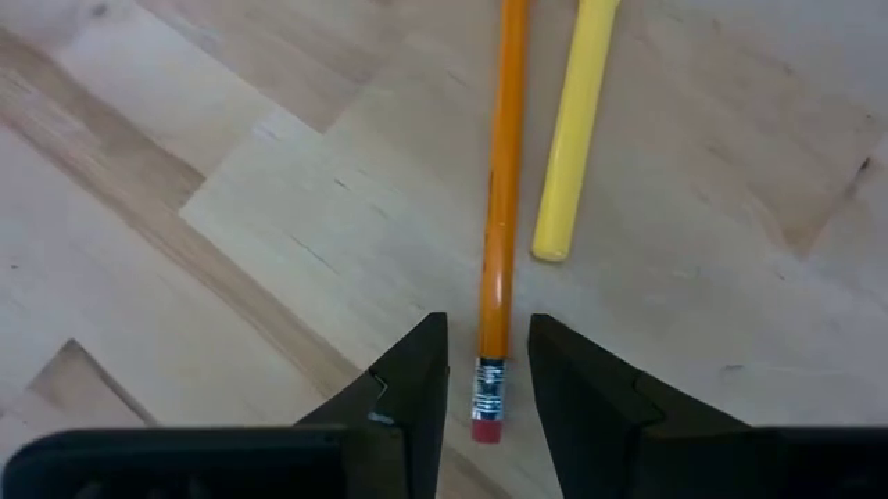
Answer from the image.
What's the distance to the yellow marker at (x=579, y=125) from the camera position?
11.9 centimeters
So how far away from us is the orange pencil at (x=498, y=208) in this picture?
11.8 centimeters
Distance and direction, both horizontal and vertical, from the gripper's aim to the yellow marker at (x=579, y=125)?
2.5 centimeters right / 4.7 centimeters up
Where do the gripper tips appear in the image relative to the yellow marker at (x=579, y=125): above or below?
below
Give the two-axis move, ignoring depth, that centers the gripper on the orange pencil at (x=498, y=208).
0.3 centimeters right / 2.6 centimeters up
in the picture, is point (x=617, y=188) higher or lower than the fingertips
higher
